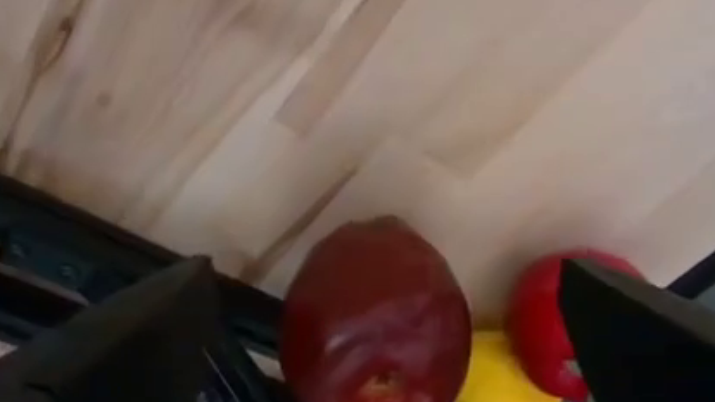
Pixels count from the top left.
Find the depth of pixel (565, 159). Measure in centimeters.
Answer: 25.0
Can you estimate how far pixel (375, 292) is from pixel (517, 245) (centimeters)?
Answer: 10.8
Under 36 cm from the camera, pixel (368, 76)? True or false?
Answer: True.
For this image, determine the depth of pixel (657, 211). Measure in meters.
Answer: 0.276
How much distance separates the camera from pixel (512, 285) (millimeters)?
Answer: 293
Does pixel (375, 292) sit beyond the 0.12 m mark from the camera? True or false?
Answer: True.
